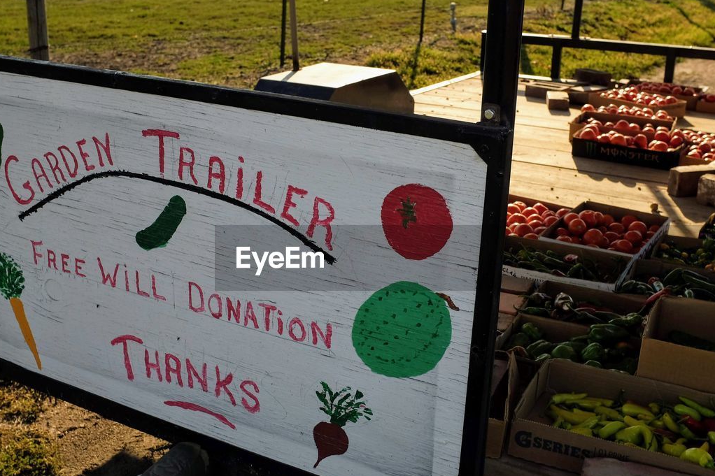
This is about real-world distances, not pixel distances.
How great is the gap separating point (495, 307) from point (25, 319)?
1.82m

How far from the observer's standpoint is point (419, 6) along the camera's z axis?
23.2m

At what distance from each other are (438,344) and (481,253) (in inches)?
11.4

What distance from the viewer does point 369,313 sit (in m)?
2.26

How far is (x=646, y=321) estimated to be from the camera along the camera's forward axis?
9.76ft

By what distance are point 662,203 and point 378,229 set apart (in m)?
3.74

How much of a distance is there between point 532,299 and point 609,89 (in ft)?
19.0

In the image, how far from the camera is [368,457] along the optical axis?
2.37 meters

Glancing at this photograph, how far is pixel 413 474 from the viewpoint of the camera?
7.56ft

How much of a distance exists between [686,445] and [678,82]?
532 inches

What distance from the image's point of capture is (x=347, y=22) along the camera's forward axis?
19.9 meters

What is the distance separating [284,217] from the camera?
2316mm

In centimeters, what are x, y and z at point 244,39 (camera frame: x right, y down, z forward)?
(-221, -388, 1654)

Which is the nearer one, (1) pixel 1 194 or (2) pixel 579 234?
(1) pixel 1 194

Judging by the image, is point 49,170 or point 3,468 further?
point 3,468

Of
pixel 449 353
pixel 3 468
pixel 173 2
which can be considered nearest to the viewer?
pixel 449 353

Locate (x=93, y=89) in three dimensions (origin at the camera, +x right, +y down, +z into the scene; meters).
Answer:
(-0.80, -0.45, 2.55)

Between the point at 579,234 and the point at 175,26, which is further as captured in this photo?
the point at 175,26

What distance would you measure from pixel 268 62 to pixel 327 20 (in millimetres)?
6945

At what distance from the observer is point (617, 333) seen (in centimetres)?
320

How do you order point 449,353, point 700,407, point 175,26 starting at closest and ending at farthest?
point 449,353 → point 700,407 → point 175,26

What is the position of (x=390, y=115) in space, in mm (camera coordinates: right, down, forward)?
(81, -299, 2067)

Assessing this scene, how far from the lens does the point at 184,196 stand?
2489 mm
